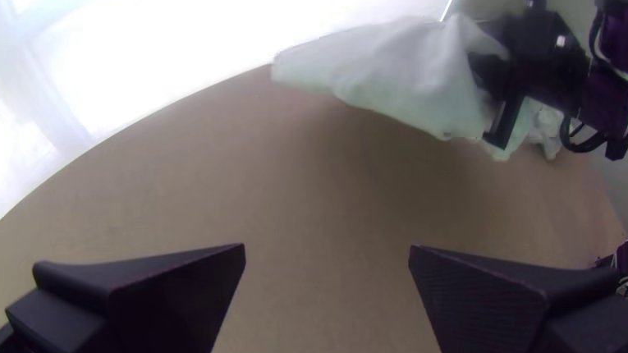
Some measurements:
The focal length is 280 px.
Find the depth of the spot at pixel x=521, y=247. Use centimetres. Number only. 33.1
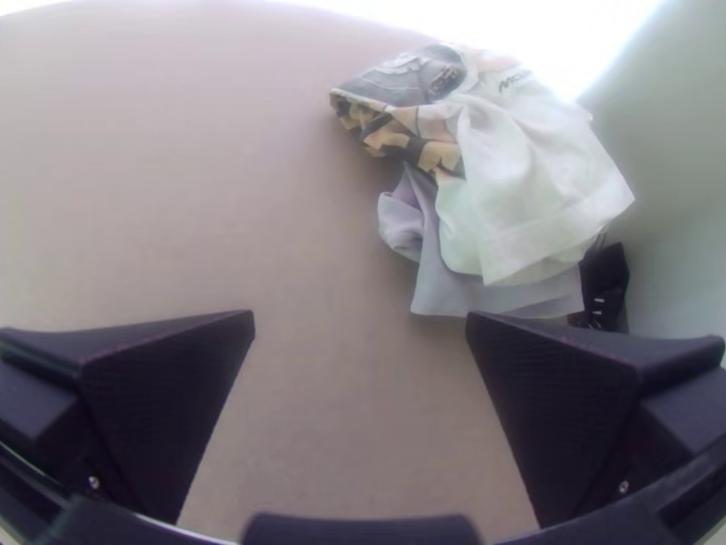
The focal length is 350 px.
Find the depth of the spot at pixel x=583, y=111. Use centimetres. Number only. 28.7
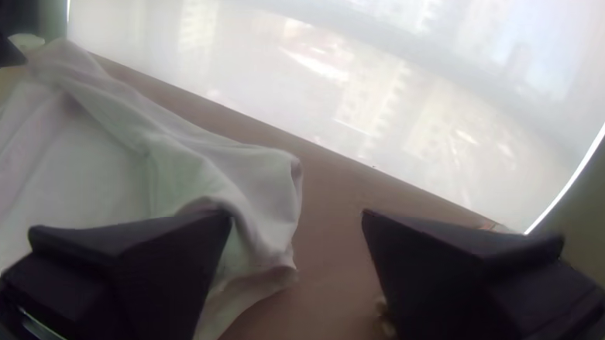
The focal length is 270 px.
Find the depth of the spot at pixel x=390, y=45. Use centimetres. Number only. 46.8
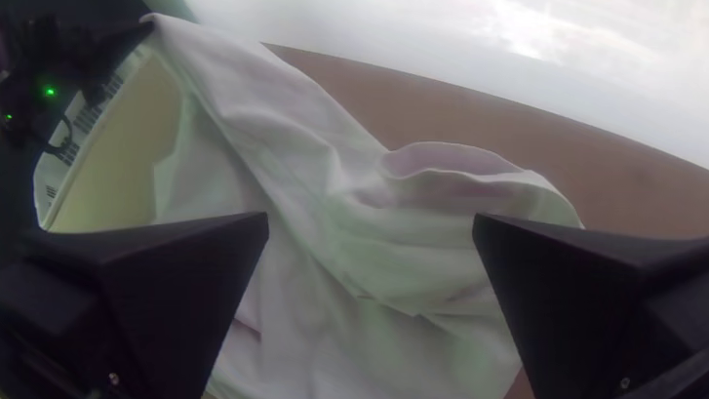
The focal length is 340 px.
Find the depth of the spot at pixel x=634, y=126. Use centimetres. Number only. 45.0
